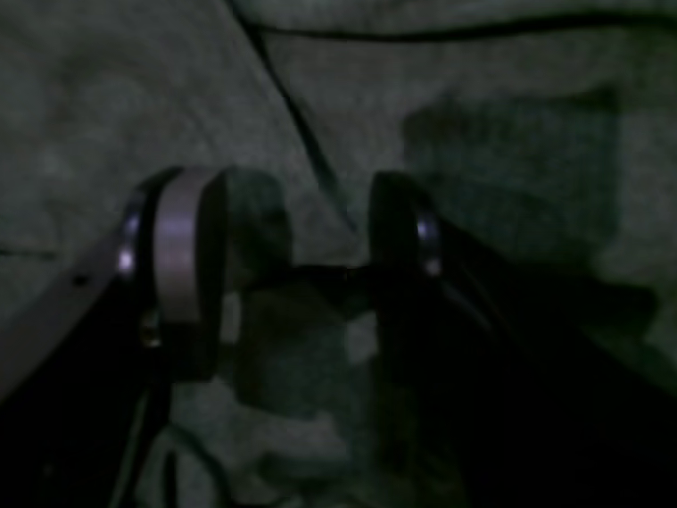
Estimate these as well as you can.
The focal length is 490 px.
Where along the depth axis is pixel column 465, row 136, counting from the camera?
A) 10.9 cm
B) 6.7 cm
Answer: A
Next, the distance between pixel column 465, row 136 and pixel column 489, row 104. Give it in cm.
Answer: 0.8 cm
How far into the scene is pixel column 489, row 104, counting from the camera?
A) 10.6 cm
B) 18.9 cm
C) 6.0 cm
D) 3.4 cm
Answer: A
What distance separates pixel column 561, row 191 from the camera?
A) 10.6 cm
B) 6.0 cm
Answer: A
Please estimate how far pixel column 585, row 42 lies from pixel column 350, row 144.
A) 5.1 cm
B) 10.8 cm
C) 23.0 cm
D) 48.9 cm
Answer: A
